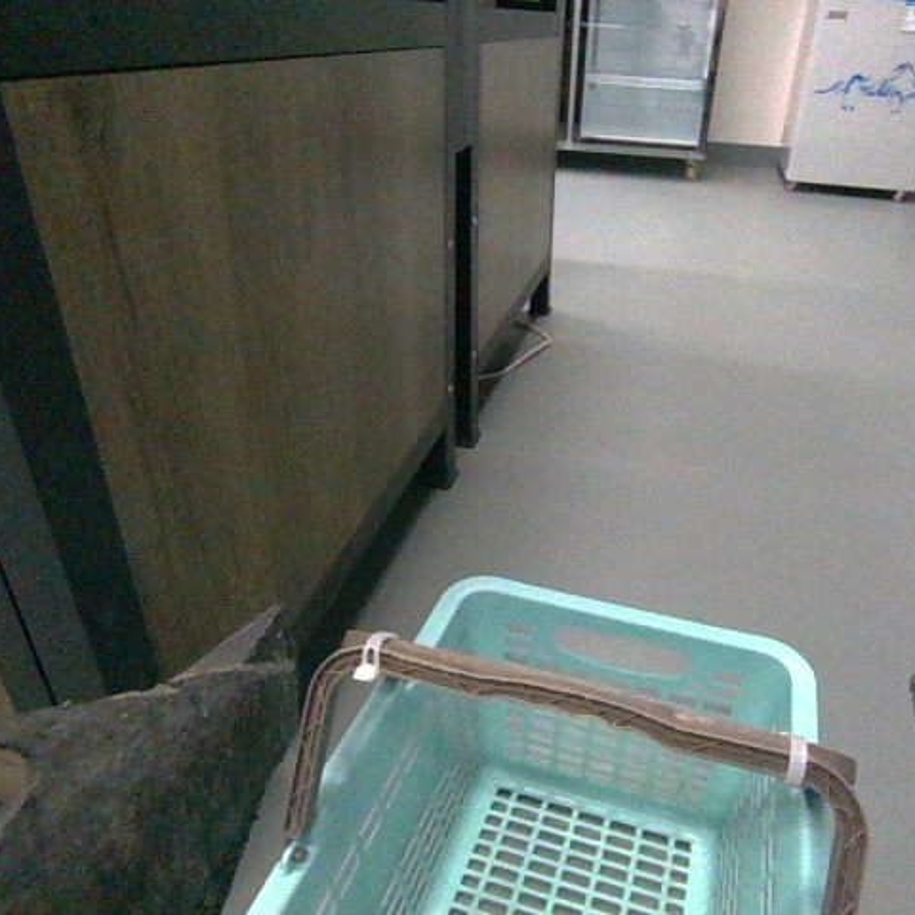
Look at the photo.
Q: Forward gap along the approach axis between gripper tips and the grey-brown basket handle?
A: 0.164 m.
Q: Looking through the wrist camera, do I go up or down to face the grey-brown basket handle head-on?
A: Down.
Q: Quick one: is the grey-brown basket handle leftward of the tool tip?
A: No.
